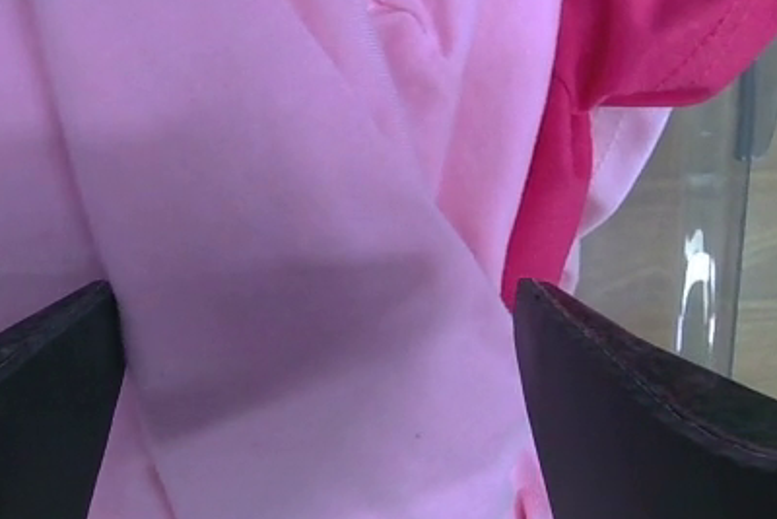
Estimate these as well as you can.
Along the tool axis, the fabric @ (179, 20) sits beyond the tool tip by 3 cm.
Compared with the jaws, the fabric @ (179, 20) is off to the left.
